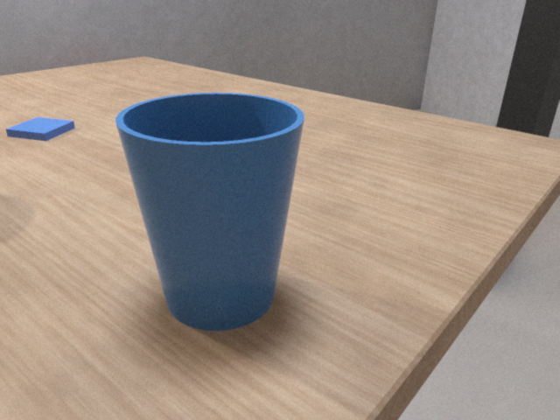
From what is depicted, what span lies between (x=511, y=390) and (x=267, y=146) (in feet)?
4.770

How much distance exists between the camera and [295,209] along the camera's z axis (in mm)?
339

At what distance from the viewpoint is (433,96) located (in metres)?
3.941

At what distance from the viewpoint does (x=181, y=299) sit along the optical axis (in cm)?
21.7

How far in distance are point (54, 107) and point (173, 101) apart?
414 mm

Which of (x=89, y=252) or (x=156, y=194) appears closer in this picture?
(x=156, y=194)

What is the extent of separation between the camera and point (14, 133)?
46.5cm

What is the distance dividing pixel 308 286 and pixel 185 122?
0.358ft

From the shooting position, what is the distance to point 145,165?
18.1 cm

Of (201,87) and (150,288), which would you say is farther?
(201,87)

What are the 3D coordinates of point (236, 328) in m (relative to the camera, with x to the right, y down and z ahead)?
(-0.021, 0.057, 0.225)

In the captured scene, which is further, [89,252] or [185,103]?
[89,252]

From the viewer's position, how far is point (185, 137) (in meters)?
0.239

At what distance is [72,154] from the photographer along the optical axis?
429mm

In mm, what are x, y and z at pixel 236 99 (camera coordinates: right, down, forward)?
(-22, -56, 237)

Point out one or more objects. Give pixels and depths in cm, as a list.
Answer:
- cup (213,199): 18.1 cm

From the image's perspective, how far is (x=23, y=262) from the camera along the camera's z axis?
0.272 meters

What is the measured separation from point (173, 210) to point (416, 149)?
33.1cm
